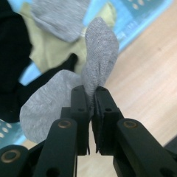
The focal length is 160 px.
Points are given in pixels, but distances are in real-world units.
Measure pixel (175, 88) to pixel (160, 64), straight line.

2.2 inches.

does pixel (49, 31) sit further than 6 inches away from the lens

Yep.

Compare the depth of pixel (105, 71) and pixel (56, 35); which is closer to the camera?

Pixel (105, 71).

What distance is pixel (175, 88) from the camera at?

12.1 inches.

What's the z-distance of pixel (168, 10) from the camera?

11.1 inches.

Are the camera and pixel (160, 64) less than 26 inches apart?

Yep.

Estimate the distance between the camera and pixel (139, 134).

2.6 inches.

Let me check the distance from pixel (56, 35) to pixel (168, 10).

7.9 inches.

